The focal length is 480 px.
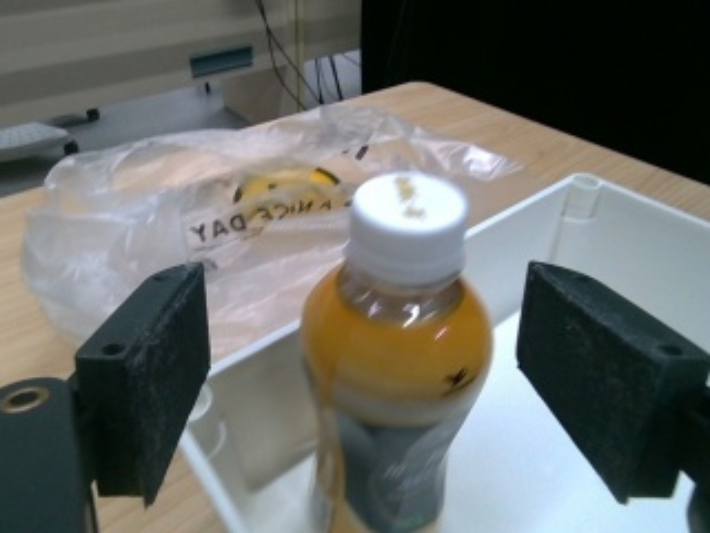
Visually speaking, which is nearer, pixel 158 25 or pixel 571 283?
pixel 571 283

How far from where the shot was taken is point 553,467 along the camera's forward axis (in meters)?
0.247

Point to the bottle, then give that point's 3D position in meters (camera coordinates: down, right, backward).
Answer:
(391,367), at (0.027, 0.009, -0.129)

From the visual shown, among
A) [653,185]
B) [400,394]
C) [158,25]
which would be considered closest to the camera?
[400,394]

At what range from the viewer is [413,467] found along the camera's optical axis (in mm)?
151

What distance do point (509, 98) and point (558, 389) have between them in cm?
155.0

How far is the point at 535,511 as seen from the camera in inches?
9.02

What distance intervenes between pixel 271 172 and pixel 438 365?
0.905 ft

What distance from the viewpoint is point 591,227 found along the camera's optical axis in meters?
0.329

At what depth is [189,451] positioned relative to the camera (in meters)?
0.158

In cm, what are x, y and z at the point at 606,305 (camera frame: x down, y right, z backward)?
(0.7, 4.3, -8.6)

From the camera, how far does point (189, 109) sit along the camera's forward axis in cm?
208.3

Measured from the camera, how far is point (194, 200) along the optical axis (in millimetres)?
339

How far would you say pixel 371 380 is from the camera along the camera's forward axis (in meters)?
0.130

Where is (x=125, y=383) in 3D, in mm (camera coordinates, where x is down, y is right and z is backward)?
(16, -32, -64)

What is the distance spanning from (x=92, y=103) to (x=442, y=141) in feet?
4.266

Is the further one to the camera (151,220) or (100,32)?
(100,32)

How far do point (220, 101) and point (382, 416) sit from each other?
7.535 ft
